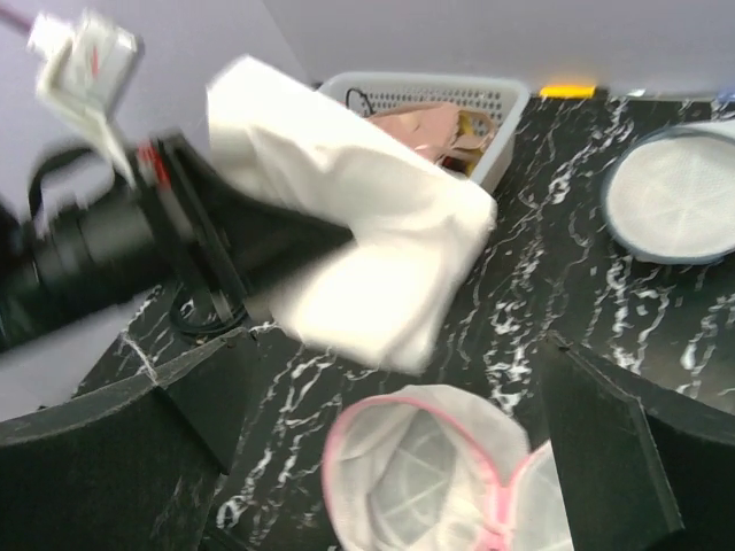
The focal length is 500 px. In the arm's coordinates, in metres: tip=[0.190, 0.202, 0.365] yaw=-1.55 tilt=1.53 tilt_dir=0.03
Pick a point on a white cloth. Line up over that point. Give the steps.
White cloth: at (302, 154)
Going straight down, the gripper lands at: (556, 542)
Error right in the picture ~ -0.068 m
Error up in the picture ~ 0.146 m
Picture right, in the arm's axes = (cos(yaw), sin(yaw)) = (cos(-1.55), sin(-1.55)) = (0.021, -1.000)
Picture up, in the arm's axes = (-sin(yaw), cos(yaw)) = (1.000, 0.021)
Move = error right * picture right + error up * picture up = -0.068 * (0.021, -1.000) + 0.146 * (1.000, 0.021) = (0.145, 0.071) m
Target = tip + move = (0.190, 0.202) + (0.145, 0.071) = (0.335, 0.273) m
Length of the move = sqrt(0.145**2 + 0.071**2) = 0.161 m
Lined up before the move (within 0.02 m)? 0.161 >= 0.02, so no
